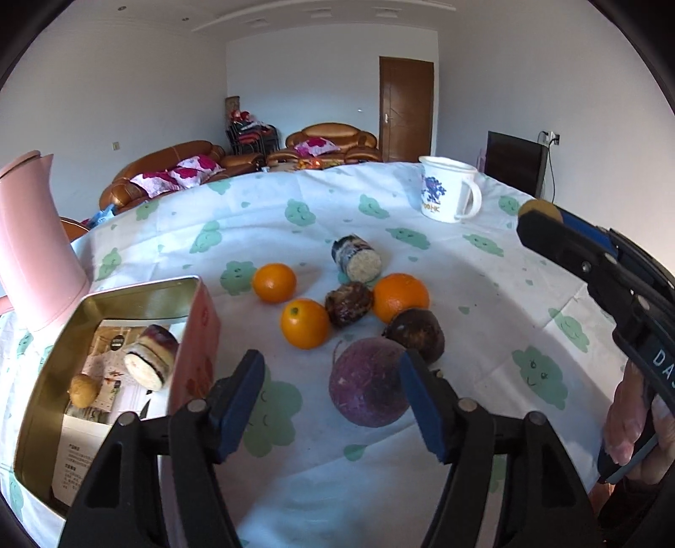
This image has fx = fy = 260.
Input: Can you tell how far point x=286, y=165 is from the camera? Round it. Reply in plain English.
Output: The camera is separated from point x=286, y=165 by 2.2 meters.
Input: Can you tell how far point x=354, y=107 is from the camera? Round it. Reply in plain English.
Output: The camera is separated from point x=354, y=107 by 3.3 meters.
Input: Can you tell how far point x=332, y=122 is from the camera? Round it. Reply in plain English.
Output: The camera is separated from point x=332, y=122 by 3.5 meters.
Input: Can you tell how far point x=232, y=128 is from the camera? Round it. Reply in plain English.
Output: The camera is separated from point x=232, y=128 by 3.3 meters.
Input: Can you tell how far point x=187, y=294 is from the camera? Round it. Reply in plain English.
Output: The camera is separated from point x=187, y=294 by 0.2 meters.
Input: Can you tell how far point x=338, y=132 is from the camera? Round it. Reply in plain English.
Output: The camera is separated from point x=338, y=132 by 3.2 meters.
